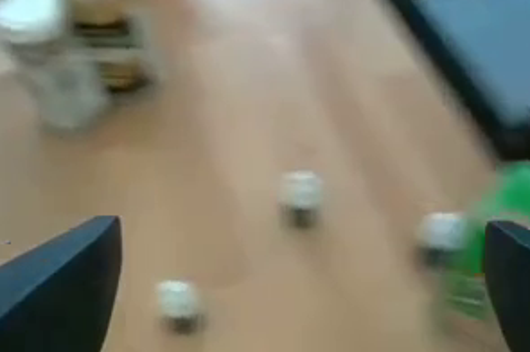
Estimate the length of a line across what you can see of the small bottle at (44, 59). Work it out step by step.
Real size ≈ 4.3 cm
Edge pixels: (19, 72), (75, 45)
Size in pixels = √((75 - 19)² + (72 - 45)²) = 62 px
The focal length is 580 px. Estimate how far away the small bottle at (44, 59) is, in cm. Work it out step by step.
Depth = focal length · real size / size in pixels = 580 · 4.3 / 62 = 40.2 cm
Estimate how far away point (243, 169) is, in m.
0.424
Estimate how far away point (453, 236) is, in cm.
33.9
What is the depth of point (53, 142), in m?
0.451
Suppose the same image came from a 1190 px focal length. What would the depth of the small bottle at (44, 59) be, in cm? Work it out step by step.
Depth = focal length · real size / size in pixels = 1190 · 4.3 / 62 = 82.5 cm
